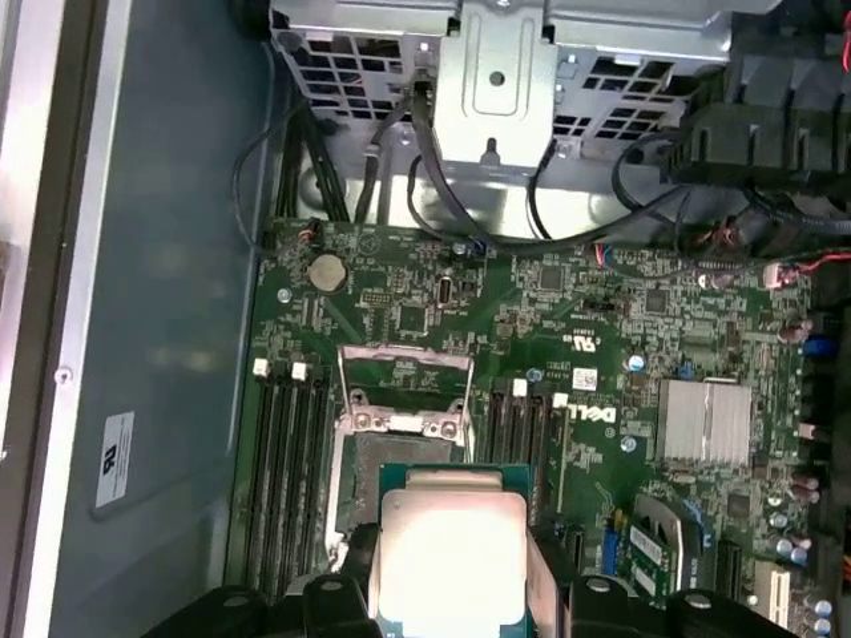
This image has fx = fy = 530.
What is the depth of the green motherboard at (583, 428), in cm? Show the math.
Physical span ≈ 30.2 cm
Endpoints: (242, 405), (797, 443)
Span in pixels = sqrt((797 - 242)^2 + (443 - 405)^2) = 556 px
Distance from the camera = focal length * physical span / span in pixels = 530 * 30.2 / 556 = 28.8 cm
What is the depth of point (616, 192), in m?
0.28
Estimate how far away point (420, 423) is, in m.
0.28
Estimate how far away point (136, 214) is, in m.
0.17
